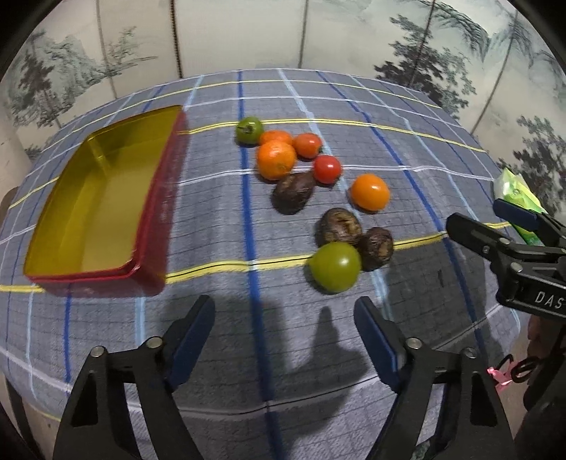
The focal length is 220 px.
Side to side, the width of the green fruit at (335, 265) is about 0.035 m.
Between the dark brown fruit at (292, 194) and the green fruit at (335, 265), the more distant from the lens is the dark brown fruit.
The vector from the dark brown fruit at (292, 194) to the green fruit at (335, 265) has a length of 0.074 m.
